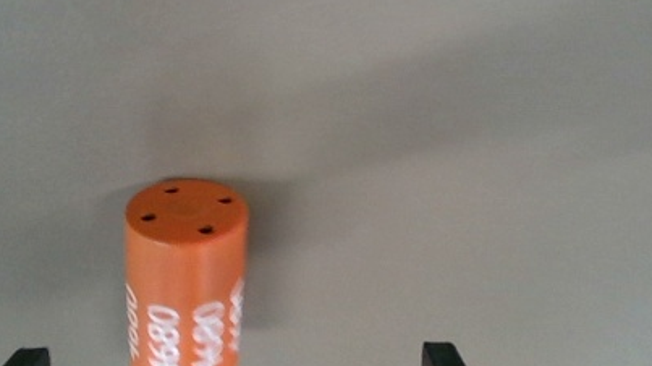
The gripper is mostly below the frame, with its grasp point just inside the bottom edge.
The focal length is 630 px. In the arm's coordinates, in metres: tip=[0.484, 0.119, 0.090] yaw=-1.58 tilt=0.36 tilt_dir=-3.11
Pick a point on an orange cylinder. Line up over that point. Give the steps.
Orange cylinder: at (183, 224)
Where the gripper would land: (247, 191)
Offset right in the image ≈ -0.023 m
Offset up in the image ≈ -0.003 m
Image right, in the arm's axes = (cos(yaw), sin(yaw)) = (cos(-1.58), sin(-1.58)) = (-0.009, -1.000)
Image up, in the arm's axes = (-sin(yaw), cos(yaw)) = (1.000, -0.009)
Move = offset right * image right + offset up * image up = -0.023 * (-0.009, -1.000) + (-0.003) * (1.000, -0.009) = (-0.003, 0.023) m
Goal = tip + move = (0.484, 0.119) + (-0.003, 0.023) = (0.481, 0.142) m
Length of the move = sqrt((-0.003)^2 + 0.023^2) = 0.023 m
Lined up before moving (within 0.02 m)? 0.023 >= 0.02, so no
